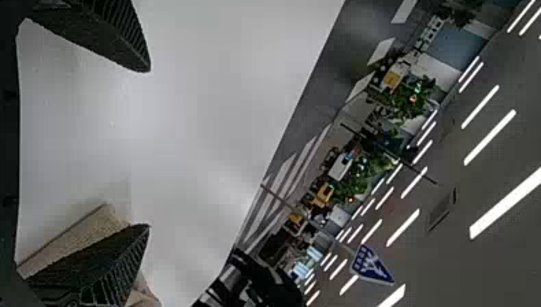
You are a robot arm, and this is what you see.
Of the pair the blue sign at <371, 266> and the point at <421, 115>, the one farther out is the point at <421, 115>.
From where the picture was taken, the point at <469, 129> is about 6.18 meters away.
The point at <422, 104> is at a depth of 7.55 meters.
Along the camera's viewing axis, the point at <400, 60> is 7.67 meters out.
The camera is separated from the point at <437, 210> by 5.07 meters.
